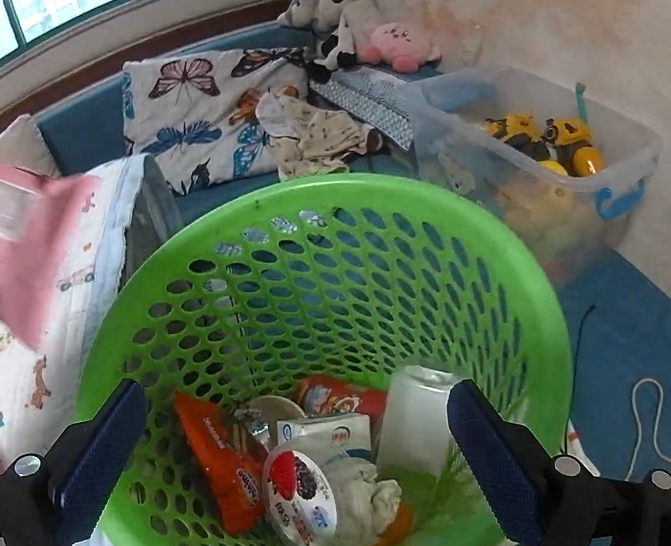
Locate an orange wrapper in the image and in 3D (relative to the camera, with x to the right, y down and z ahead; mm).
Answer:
[223, 468], at (-72, 132, 230)

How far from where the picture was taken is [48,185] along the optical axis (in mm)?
126

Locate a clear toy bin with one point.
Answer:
[546,152]

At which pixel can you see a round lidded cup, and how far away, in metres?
(301,493), 0.226 metres

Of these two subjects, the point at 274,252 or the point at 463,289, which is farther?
the point at 274,252

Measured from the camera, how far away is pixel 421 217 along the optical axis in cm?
25.1

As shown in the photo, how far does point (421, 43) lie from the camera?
0.91 m

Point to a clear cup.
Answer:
(414, 423)

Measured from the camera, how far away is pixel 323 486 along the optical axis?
0.703 feet

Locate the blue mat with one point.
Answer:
(642,340)

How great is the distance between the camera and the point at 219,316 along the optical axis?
303mm

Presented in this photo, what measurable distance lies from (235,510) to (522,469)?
0.713 feet

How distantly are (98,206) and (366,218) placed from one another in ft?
1.14

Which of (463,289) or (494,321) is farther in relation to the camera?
(463,289)

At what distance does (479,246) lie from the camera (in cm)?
21.6

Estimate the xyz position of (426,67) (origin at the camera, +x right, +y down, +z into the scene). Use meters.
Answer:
(0.263, -0.562, 0.950)

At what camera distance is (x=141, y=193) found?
0.44 m

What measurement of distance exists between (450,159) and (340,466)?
0.56 m

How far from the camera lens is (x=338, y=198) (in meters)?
0.28

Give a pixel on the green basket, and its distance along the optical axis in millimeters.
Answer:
(326,202), 280 millimeters

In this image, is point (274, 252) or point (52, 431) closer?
point (52, 431)

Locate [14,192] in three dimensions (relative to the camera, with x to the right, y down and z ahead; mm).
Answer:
(-128, -34, 115)

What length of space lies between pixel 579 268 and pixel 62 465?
27.86 inches
